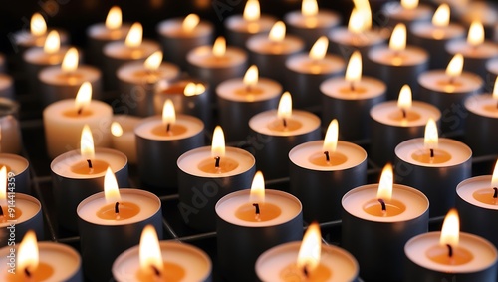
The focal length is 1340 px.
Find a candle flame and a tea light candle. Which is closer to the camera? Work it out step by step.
Candle flame: pixel (310, 249), depth ≈ 55.7 cm
Tea light candle: pixel (83, 176), depth ≈ 63.7 cm
Comparison: 55.7 < 63.7
Closer to the camera: candle flame
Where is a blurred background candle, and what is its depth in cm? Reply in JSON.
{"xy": [352, 100], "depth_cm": 71.3}
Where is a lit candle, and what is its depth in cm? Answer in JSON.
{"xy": [211, 179], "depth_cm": 62.5}
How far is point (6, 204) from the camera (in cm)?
61.6
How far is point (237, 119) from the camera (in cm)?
71.7
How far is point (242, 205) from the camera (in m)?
0.608
